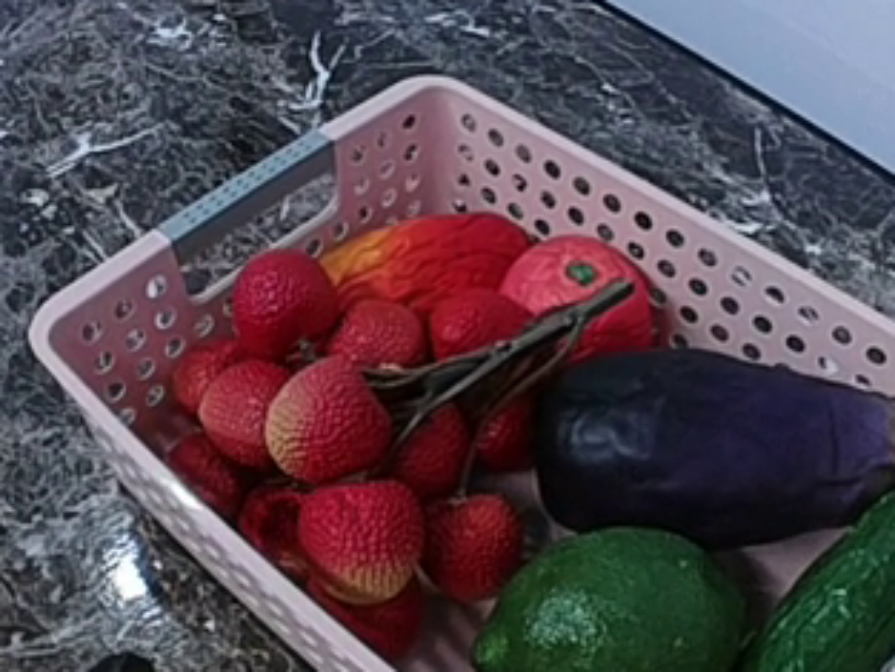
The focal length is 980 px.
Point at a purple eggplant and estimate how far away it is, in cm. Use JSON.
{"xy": [713, 441], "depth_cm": 30.6}
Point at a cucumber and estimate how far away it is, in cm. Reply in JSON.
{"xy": [799, 670], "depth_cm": 26.9}
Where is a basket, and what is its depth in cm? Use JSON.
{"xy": [112, 341], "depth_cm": 32.1}
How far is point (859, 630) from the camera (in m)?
0.28
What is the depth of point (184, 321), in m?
0.35
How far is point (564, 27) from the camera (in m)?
0.62
